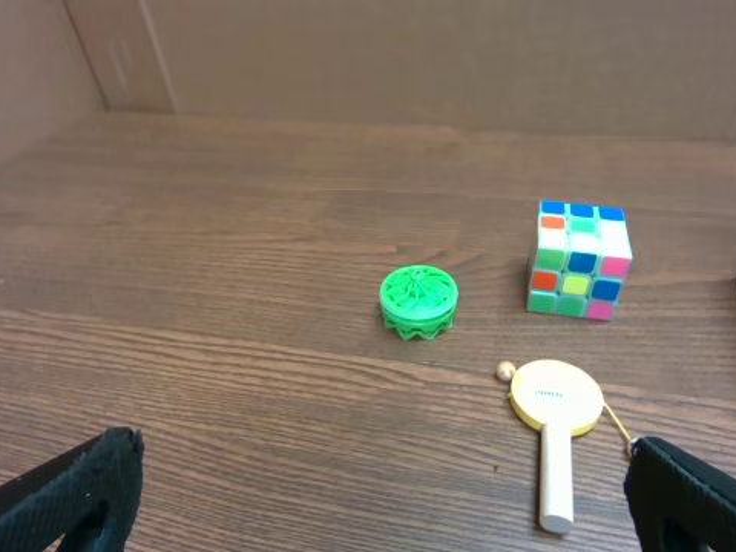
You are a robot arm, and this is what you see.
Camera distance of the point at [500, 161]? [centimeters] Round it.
~52 cm.
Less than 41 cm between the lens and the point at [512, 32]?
Nope.
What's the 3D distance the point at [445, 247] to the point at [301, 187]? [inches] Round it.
~7 in.
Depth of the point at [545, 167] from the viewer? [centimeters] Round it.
~50 cm.
